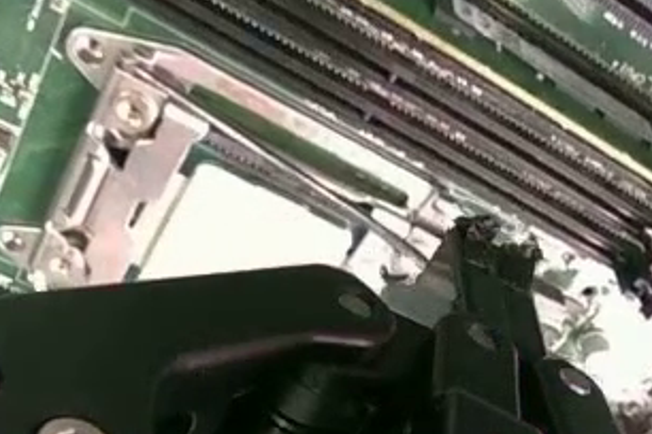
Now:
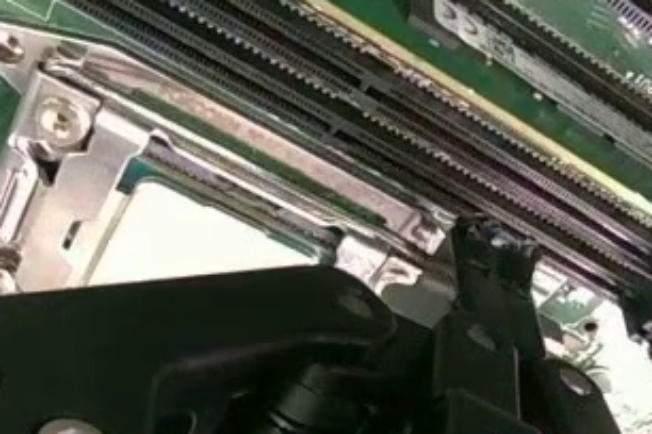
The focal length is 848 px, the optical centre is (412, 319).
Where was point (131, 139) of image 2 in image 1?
[193, 127]
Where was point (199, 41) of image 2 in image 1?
[253, 40]
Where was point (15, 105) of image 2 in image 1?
[94, 99]
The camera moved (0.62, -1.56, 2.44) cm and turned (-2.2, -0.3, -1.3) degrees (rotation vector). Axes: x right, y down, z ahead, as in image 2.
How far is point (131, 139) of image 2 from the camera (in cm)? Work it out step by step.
Same point in image 1: (193, 127)
Lens distortion: small
Without the rotation = (193, 127) rotated by (2.2, 0.3, 1.3) degrees = (200, 88)
Parallax in x = 200 - 131 = 69 px
Pixels from centre = 200 - 412 = -212 px
Depth = (focal length * move right - pixels from centre * move ahead) / parallax = (848 * 0.62 - (-212) * 2.44) / 69 = (525.76 - (-517.28)) / 69 = 1043.04 / 69 = 15.1 cm
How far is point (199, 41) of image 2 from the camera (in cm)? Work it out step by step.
Same point in image 1: (253, 40)
Lens distortion: small
Without the rotation = (253, 40) rotated by (2.2, 0.3, 1.3) degrees = (262, 0)
Parallax in x = 262 - 199 = 63 px
Pixels from centre = 262 - 412 = -150 px
Depth = (focal length * move right - pixels from centre * move ahead) / parallax = (848 * 0.62 - (-150) * 2.44) / 63 = (525.76 - (-366)) / 63 = 891.76 / 63 = 14.2 cm
